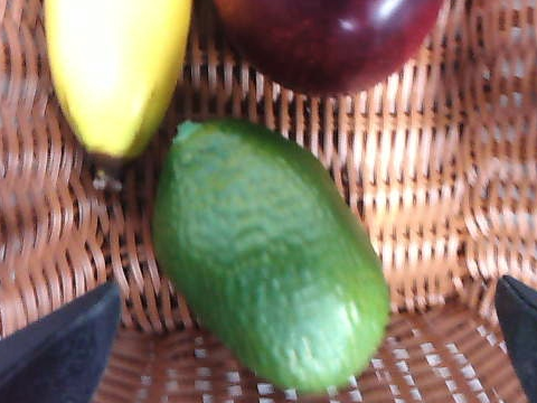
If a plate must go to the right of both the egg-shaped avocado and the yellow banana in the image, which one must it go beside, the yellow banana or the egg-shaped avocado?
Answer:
The egg-shaped avocado
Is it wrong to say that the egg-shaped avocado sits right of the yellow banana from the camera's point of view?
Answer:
No
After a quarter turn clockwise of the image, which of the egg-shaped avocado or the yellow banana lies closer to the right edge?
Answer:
The yellow banana
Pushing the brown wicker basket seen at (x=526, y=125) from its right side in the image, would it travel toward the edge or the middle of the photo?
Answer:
The middle
